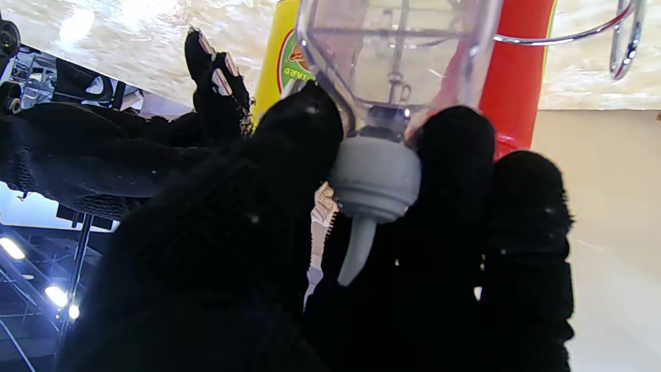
please estimate depth for the spot at x=163, y=18
Options: 9 inches | 16 inches | 28 inches
16 inches
Say which is nearer to the lens: the spot at x=6, y=54 or the spot at x=513, y=165.
Options: the spot at x=6, y=54 | the spot at x=513, y=165
the spot at x=513, y=165
Depth estimate for the spot at x=3, y=361, please.
Options: 78 inches | 111 inches | 55 inches
111 inches
What is the distance between the camera and the spot at x=632, y=84?
Options: 12 inches | 6 inches
12 inches
I want to know how far the spot at x=480, y=300 is from the camera.
Options: 7 inches | 4 inches | 12 inches
4 inches
Give the 3D distance separating the spot at x=157, y=80 and the spot at x=163, y=18.
Options: 26 inches | 12 inches | 18 inches | 8 inches
12 inches
